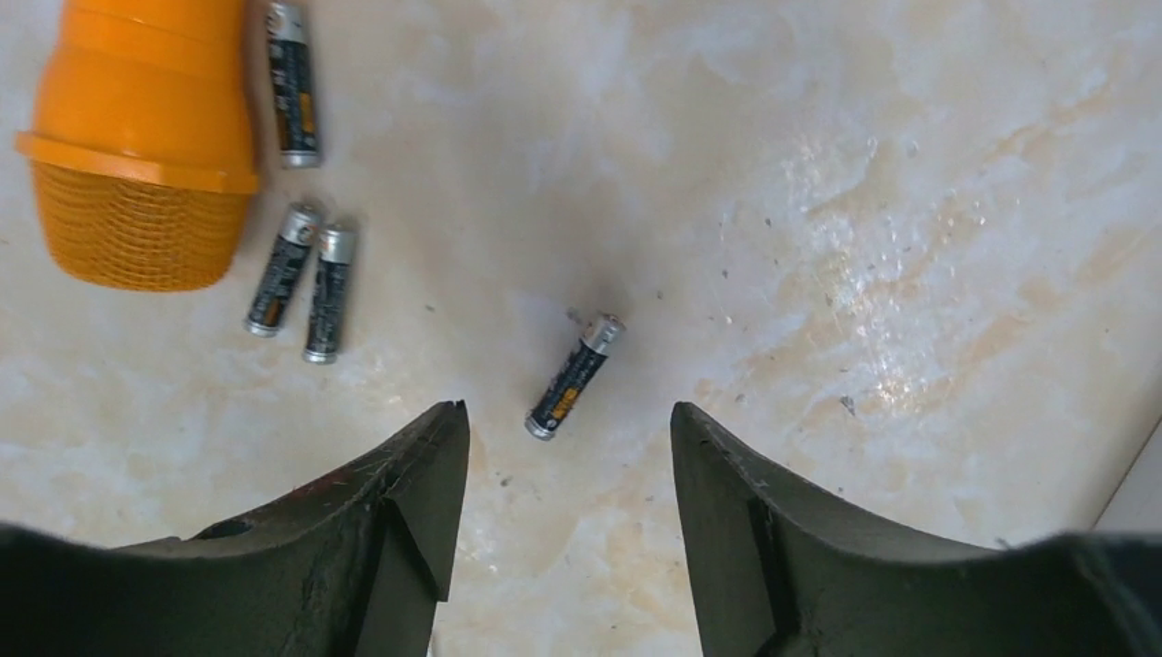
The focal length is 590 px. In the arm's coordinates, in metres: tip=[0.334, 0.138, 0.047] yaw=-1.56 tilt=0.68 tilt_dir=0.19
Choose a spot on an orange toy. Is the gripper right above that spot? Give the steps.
Orange toy: pixel (139, 147)
Where the gripper would land: (580, 383)
Gap right in the image ~ -0.095 m
Gap up in the image ~ 0.064 m
Image right, in the arm's axes = (cos(yaw), sin(yaw)) = (cos(-1.56), sin(-1.56)) = (0.011, -1.000)
Image up, in the arm's axes = (-sin(yaw), cos(yaw)) = (1.000, 0.011)
Move = gap right * image right + gap up * image up = -0.095 * (0.011, -1.000) + 0.064 * (1.000, 0.011) = (0.063, 0.096) m
Goal = tip + move = (0.334, 0.138) + (0.063, 0.096) = (0.397, 0.234) m
Distance to move = sqrt(0.063**2 + 0.096**2) = 0.115 m
Lined up (within 0.02 m)? 0.115 >= 0.02, so no
